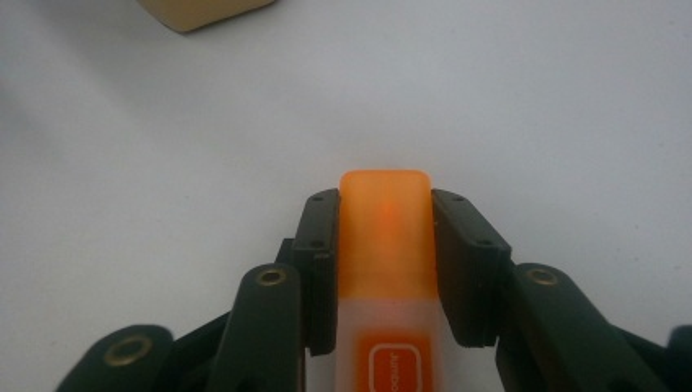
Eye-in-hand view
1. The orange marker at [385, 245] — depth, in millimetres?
80 millimetres.
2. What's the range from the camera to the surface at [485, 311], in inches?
Approximately 2.7 inches.
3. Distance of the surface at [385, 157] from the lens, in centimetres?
Roughly 12.5 centimetres from the viewpoint.
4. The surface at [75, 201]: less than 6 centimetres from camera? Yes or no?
No
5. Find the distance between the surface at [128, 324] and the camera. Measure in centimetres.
It's roughly 10.1 centimetres from the lens.
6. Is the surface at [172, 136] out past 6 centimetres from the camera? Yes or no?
Yes
